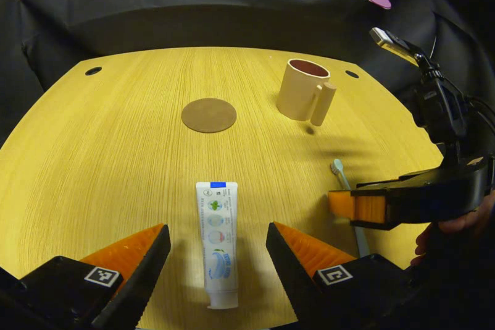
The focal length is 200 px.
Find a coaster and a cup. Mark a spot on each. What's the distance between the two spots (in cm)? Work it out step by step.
Coaster: at (210, 113), depth ≈ 34.1 cm
Cup: at (305, 94), depth ≈ 28.7 cm
Offset across the image ≈ 15.9 cm
Depth offset = 34.1 − 28.7 = 5.4 cm
Straight-line distance = √(offset across the image² + depth offset²) = √(15.9² + 5.4²) = 16.8 cm
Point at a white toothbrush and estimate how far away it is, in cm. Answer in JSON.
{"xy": [363, 248], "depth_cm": 17.8}
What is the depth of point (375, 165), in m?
0.274
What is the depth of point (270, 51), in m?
0.568
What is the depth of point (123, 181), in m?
0.242
